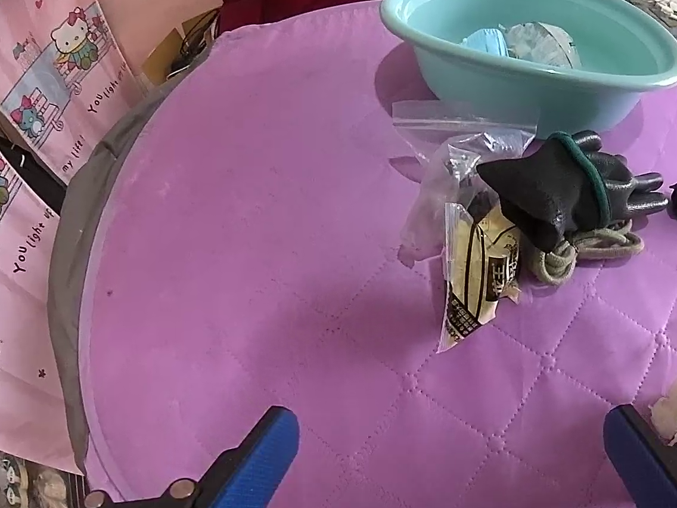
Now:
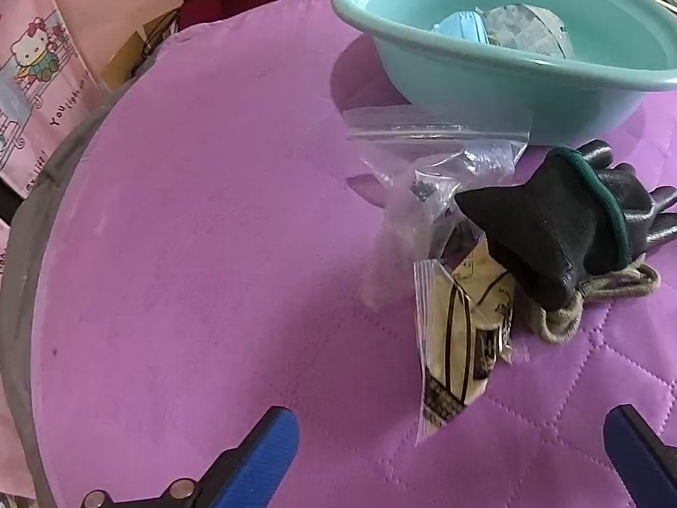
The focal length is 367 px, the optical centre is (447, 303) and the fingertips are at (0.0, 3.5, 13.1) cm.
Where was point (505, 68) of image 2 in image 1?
[518, 75]
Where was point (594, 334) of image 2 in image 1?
[587, 287]
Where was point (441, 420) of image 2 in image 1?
[459, 335]
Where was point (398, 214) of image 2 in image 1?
[432, 185]
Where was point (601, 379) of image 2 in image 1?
[593, 323]
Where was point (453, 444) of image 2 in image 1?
[467, 363]
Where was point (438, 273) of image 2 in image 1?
[462, 217]
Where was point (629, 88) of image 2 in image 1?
[620, 89]
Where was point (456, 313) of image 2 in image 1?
[474, 246]
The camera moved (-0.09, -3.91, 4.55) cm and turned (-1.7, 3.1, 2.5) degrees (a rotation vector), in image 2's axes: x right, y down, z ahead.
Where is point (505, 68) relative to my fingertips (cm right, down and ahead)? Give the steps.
In image 1: (518, 75)
Lens distortion: too large to triangulate
Estimated depth ≈ 13.9 cm
Right of the camera ≈ 2.6 cm
Down from the camera ≈ -10.6 cm
Offset = (right, down, depth) − fingertips = (2.6, -10.6, 13.9) − (0.0, 3.5, 13.1) = (2.6, -14.1, 0.8) cm
Between the fingers? no
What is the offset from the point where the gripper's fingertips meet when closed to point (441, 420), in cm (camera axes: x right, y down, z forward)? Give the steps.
In image 1: (459, 335)
Lens distortion: small
Corrected for the turn = (459, 335) rotated by (1.7, -3.1, -2.5) degrees = (440, 324)
Disparity in y = 324 − 420 = -96 px
Pixels from centre = 324 − 303 = 21 px
Depth = (focal length × move down − pixels from centre × move ahead) / disparity = (367 × (-3.91) − 21 × 4.55) / (-96) = (-1434.97 − 95.55) / (-96) = -1530.52 / (-96) = 15.9 cm
Right of the camera = (x − centre x) × depth / focal length = (441 − 447) × 15.9 / 367 = -0.3 cm
Down from the camera = (y − centre y) × depth / focal length = (420 − 303) × 15.9 / 367 = 5.1 cm
Offset = (right, down, depth) − fingertips = (-0.3, 5.1, 15.9) − (0.0, 3.5, 13.1) = (-0.3, 1.6, 2.8) cm
Between the fingers? no
